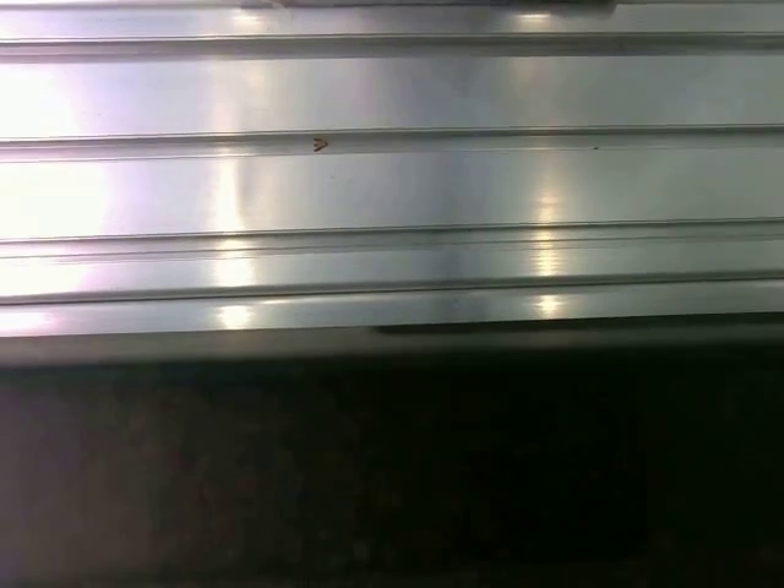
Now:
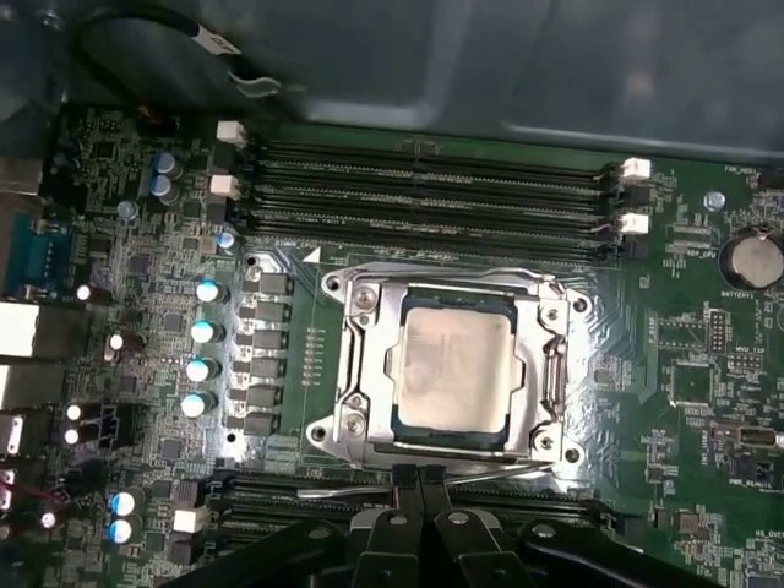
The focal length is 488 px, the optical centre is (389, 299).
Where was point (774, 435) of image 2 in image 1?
out of view
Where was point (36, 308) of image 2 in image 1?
out of view
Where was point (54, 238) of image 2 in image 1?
out of view
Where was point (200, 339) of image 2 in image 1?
out of view
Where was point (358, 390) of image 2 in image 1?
out of view
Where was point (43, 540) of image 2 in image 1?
out of view
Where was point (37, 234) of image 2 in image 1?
out of view
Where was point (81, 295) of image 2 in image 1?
out of view
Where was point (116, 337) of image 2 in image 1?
out of view
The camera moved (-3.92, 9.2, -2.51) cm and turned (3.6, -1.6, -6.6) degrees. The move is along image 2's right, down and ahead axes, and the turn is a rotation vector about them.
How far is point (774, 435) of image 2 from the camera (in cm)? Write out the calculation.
In image 1: out of view, so can't triangulate
Estimated depth ≈ 16.9 cm
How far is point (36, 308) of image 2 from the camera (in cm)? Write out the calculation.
In image 1: out of view, so can't triangulate
Estimated depth ≈ 15.2 cm
